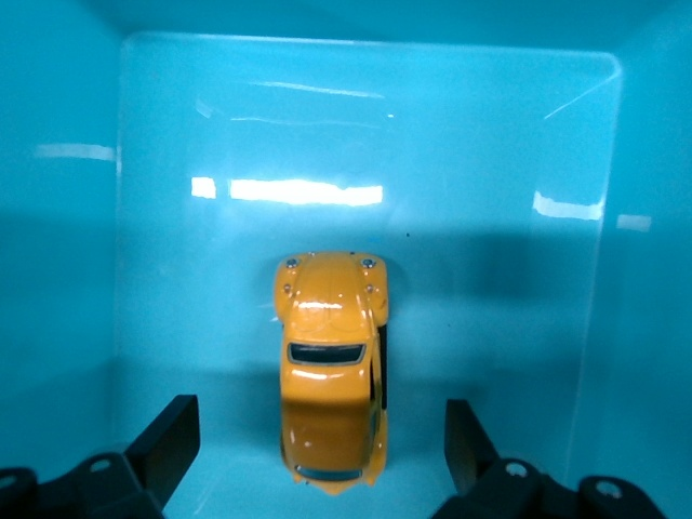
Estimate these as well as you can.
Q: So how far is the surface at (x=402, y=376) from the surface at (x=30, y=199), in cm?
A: 16.5 centimetres
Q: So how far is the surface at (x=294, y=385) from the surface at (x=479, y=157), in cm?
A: 12.3 centimetres
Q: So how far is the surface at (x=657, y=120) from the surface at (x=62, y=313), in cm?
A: 23.9 centimetres
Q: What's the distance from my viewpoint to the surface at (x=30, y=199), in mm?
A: 147 millimetres
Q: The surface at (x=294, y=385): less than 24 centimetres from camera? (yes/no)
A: yes
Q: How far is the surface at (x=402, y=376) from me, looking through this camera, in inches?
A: 7.7 inches
